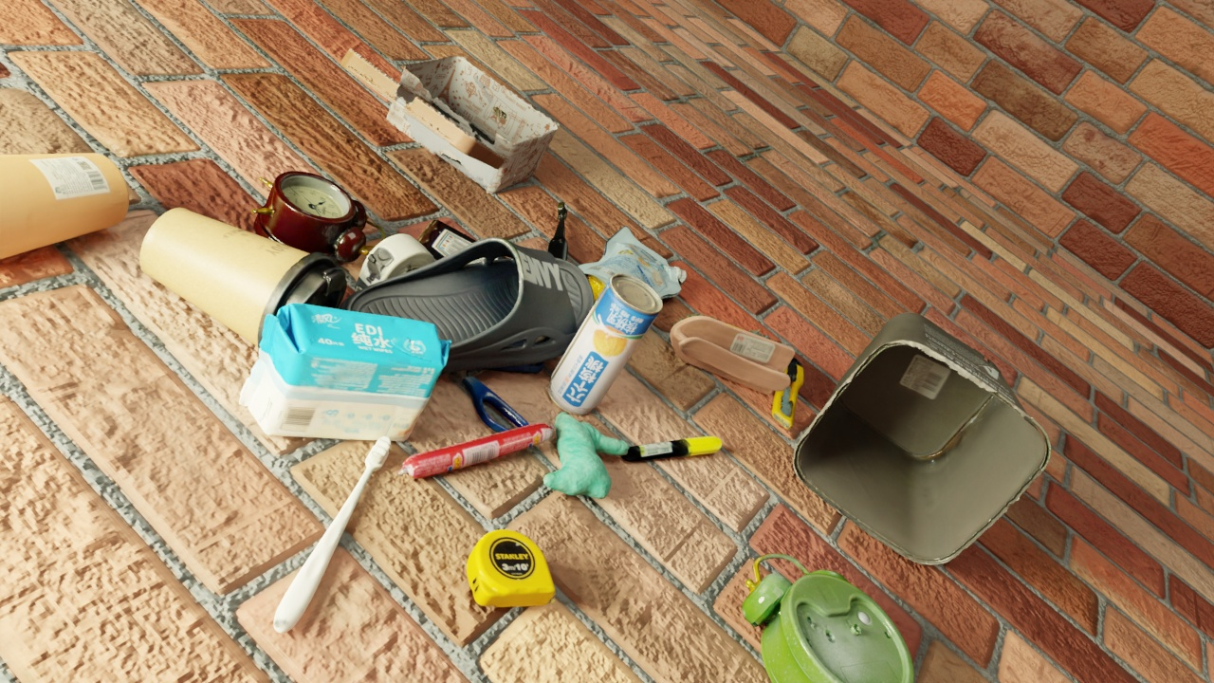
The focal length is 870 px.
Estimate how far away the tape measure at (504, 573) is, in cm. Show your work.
Edges: (465, 572), (550, 573)
Physical size across the view ~ 6.1 cm
Size in the image = sqrt((550 - 465)**2 + (573 - 572)**2) = 85 px
Depth = focal length * physical size / size in the image = 870 * 6.1 / 85 = 62.4 cm
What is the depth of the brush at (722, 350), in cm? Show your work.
Edges: (670, 334), (790, 379)
Physical size across the view ~ 14.5 cm
Size in the image = sqrt((790 - 670)**2 + (379 - 334)**2) = 128 px
Depth = focal length * physical size / size in the image = 870 * 14.5 / 128 = 98.6 cm
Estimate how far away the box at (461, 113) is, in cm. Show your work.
Edges: (351, 49), (532, 173)
Physical size across the view ~ 26.2 cm
Size in the image = sqrt((532 - 351)**2 + (173 - 49)**2) = 219 px
Depth = focal length * physical size / size in the image = 870 * 26.2 / 219 = 104.1 cm
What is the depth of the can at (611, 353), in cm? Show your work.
Edges: (643, 282), (561, 408)
Physical size across the view ~ 13.9 cm
Size in the image = sqrt((643 - 561)**2 + (408 - 282)**2) = 150 px
Depth = focal length * physical size / size in the image = 870 * 13.9 / 150 = 80.6 cm
